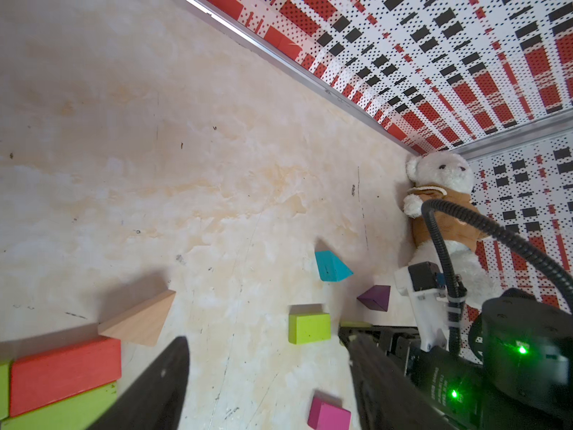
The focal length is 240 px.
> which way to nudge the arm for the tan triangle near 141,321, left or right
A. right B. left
B.
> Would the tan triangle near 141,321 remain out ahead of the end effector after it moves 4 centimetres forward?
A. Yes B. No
A.
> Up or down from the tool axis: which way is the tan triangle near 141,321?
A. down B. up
A.
